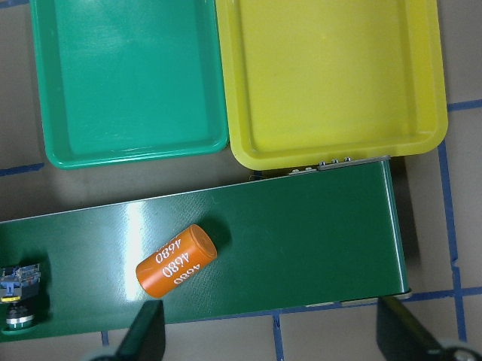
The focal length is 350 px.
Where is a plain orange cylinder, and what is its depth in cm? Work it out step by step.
Pixel: (190, 251)
Endpoints: (142, 287), (208, 238)
Span in pixels = √((208 − 142)² + (287 − 238)²) = 82 px
Physical span ≈ 9.4 cm
Distance from the camera = focal length × physical span / span in pixels = 350 × 9.4 / 82 = 40.1 cm
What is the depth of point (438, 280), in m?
0.454
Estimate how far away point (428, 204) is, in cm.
45.2
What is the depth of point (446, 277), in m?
0.453
